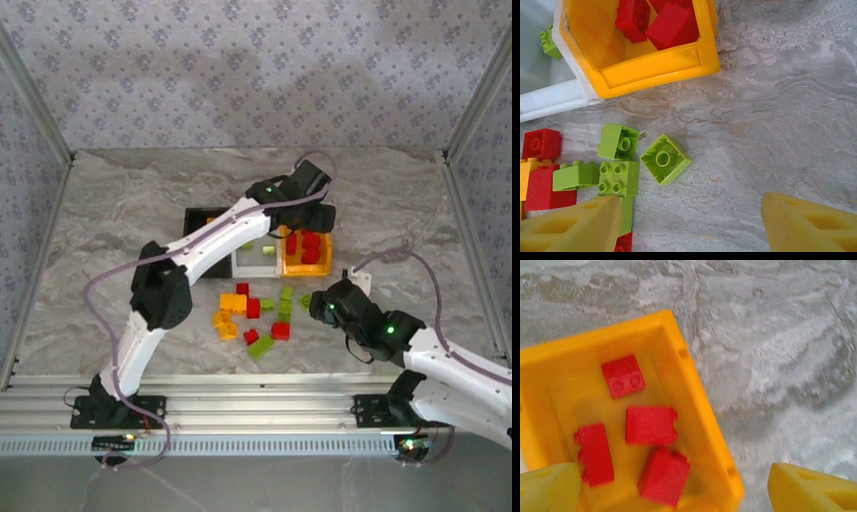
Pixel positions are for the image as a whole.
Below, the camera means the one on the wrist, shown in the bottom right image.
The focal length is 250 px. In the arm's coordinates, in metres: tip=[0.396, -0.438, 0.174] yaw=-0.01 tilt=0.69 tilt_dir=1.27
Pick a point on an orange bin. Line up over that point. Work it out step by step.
Orange bin: pixel (702, 415)
Spot straight below the gripper: (637, 453)
Error right in the picture ≈ 0.037 m
Error up in the picture ≈ 0.029 m
Picture right, in the arm's axes = (cos(yaw), sin(yaw)) = (cos(-0.01), sin(-0.01)) = (1.000, -0.010)
Picture up, in the arm's axes = (-sin(yaw), cos(yaw)) = (0.010, 1.000)
Move = error right × picture right + error up × picture up = 0.037 × (1.000, -0.010) + 0.029 × (0.010, 1.000) = (0.037, 0.029) m
Goal = tip + move = (0.396, -0.438) + (0.037, 0.029) = (0.433, -0.409) m
Length of the move = √(0.037² + 0.029²) = 0.047 m
Already lined up (within 0.02 m)? 0.047 ≥ 0.02, so no
